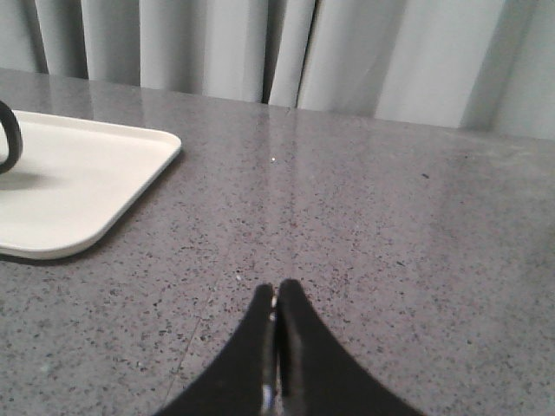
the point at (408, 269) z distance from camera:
30 cm
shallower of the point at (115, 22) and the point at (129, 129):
the point at (129, 129)
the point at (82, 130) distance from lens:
46 cm
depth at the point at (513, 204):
41 cm
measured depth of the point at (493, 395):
22 cm
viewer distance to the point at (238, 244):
31 cm
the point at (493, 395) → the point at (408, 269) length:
10 cm
